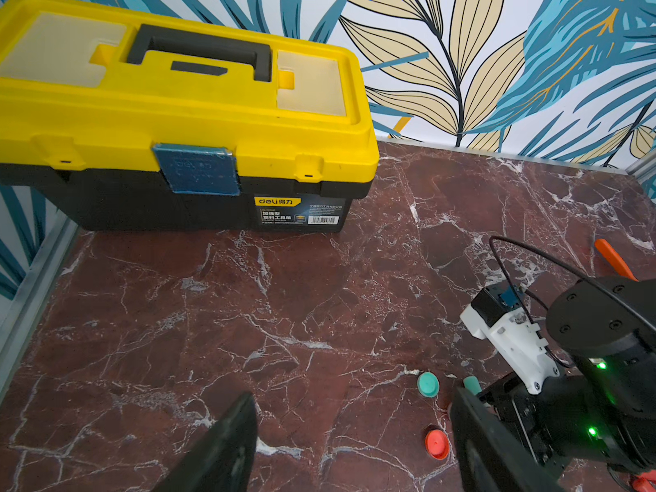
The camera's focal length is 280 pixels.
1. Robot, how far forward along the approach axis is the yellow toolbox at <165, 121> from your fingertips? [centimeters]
19.1 cm
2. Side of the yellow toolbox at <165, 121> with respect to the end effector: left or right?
Left
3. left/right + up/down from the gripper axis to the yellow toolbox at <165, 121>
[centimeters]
Left 16.2 cm and up 7.0 cm
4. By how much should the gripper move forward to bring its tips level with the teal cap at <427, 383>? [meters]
0.173 m
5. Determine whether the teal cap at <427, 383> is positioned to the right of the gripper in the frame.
Yep
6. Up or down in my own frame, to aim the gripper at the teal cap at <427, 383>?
Down
